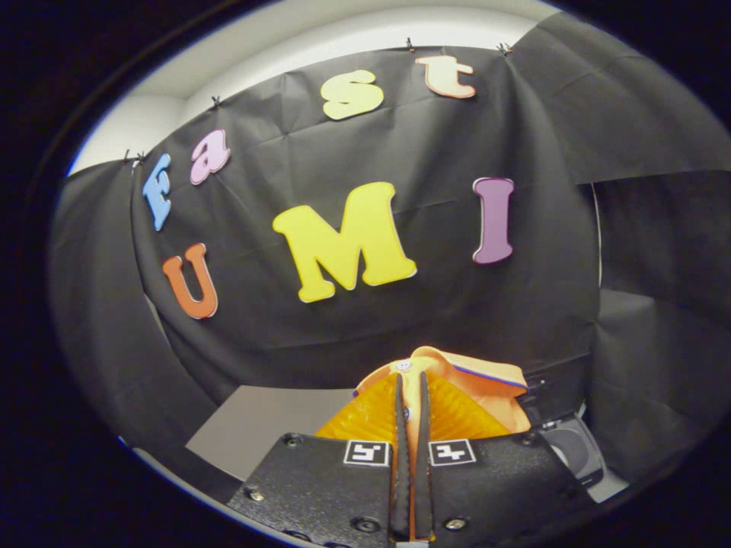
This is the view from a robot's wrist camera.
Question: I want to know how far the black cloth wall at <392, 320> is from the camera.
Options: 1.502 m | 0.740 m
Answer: 0.740 m

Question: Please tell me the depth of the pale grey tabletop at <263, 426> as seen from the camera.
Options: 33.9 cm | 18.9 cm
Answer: 33.9 cm

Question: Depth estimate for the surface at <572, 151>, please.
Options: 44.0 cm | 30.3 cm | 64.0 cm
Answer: 44.0 cm

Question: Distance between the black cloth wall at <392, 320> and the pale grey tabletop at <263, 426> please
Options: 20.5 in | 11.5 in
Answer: 20.5 in

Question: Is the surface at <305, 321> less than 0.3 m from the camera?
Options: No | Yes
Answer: No

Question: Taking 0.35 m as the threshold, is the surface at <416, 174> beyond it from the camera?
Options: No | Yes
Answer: Yes

